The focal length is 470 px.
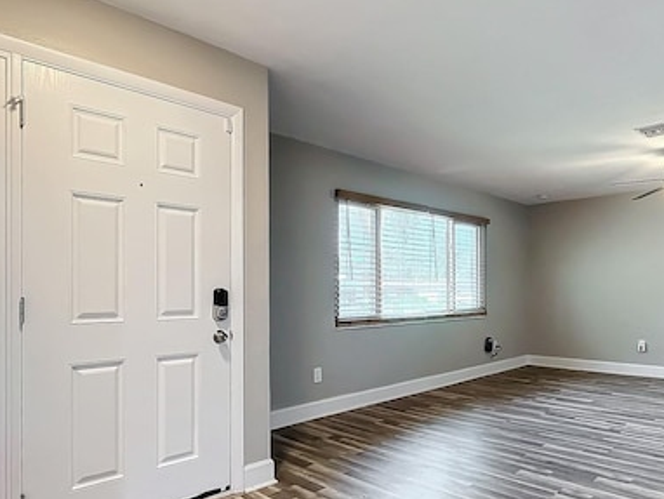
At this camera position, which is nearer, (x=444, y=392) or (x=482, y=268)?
(x=444, y=392)

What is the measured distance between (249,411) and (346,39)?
7.06 ft

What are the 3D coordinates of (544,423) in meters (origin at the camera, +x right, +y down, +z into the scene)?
(1.89, 1.54, 3.81)

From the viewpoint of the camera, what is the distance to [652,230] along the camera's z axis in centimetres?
592

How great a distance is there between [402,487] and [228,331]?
138 cm

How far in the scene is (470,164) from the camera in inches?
198

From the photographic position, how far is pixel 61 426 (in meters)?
2.14

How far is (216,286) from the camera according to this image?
8.81 feet

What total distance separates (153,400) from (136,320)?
0.42 meters

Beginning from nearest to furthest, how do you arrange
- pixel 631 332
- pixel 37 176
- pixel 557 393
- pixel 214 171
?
pixel 37 176 → pixel 214 171 → pixel 557 393 → pixel 631 332

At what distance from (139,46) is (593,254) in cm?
617

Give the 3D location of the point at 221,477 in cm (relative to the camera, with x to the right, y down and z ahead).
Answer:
(-62, 130, 258)

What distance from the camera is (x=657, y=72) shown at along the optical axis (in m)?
2.85

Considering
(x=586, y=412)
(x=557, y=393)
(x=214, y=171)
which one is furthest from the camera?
(x=557, y=393)

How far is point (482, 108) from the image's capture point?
356 centimetres

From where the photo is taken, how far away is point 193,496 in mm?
2474

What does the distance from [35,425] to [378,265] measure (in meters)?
3.41

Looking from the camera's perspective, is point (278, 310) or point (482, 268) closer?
point (278, 310)

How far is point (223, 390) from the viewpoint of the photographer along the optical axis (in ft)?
8.64

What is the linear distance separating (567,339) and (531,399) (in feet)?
7.60

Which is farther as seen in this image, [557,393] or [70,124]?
[557,393]

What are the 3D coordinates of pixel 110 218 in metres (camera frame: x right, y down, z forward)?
(-1.04, -0.13, 2.39)

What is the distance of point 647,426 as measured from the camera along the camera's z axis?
3596 mm
